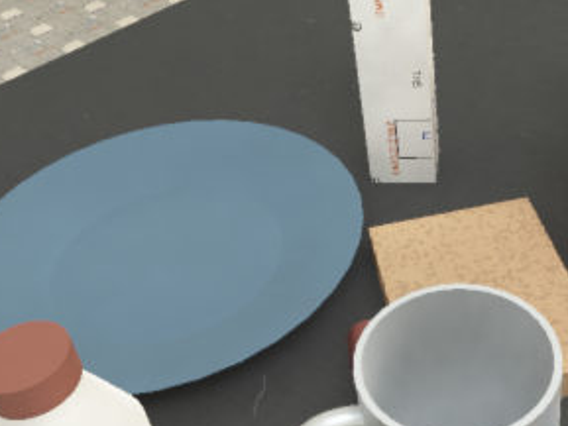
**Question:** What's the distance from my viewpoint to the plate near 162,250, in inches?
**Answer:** 22.2 inches

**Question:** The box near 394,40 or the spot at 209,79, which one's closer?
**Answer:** the box near 394,40

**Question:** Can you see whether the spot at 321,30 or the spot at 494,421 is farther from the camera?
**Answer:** the spot at 321,30

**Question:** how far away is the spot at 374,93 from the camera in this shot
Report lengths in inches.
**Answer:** 21.4 inches

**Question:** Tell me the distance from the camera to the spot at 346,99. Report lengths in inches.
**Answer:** 26.8 inches

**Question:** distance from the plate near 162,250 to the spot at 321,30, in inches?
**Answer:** 12.0 inches

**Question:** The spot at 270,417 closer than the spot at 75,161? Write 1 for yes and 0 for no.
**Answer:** 1

